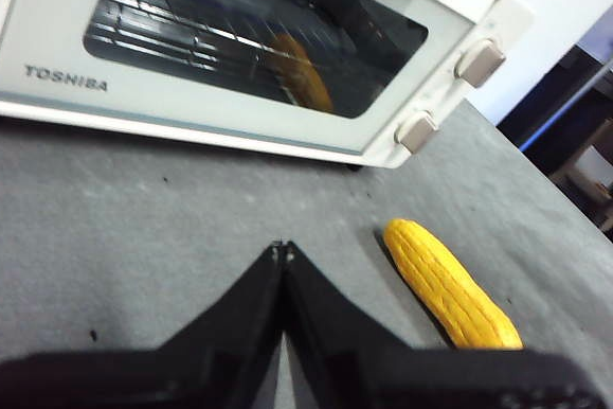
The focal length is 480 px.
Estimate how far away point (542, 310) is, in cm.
48.2
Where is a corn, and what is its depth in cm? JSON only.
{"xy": [449, 282], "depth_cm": 35.4}
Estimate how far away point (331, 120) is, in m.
0.365
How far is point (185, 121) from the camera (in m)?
0.297
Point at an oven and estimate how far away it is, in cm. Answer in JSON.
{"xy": [52, 11], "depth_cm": 21.6}
